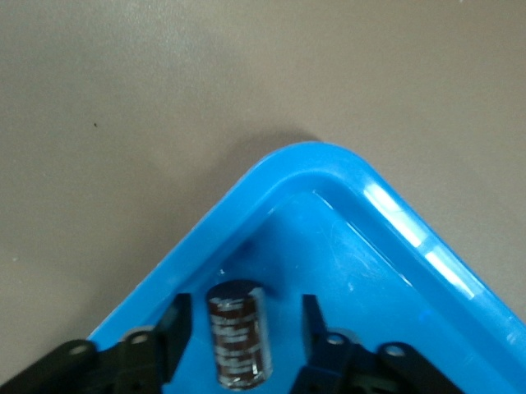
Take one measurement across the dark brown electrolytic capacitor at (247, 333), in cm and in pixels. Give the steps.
Actual span ~ 2.9 cm
Edge pixels: (212, 338), (268, 331)
Span in the image = sqrt((268 - 212)**2 + (338 - 331)**2) = 56 px
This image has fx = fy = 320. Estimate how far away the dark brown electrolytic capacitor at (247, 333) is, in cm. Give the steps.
Depth = focal length * actual span / span in the image = 320 * 2.9 / 56 = 16.6 cm
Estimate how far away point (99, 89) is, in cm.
16.3
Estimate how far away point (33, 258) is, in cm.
17.8
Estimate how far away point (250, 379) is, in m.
0.16
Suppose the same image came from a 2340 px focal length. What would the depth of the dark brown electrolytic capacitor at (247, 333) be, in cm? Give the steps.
Depth = focal length * actual span / span in the image = 2340 * 2.9 / 56 = 121.2 cm
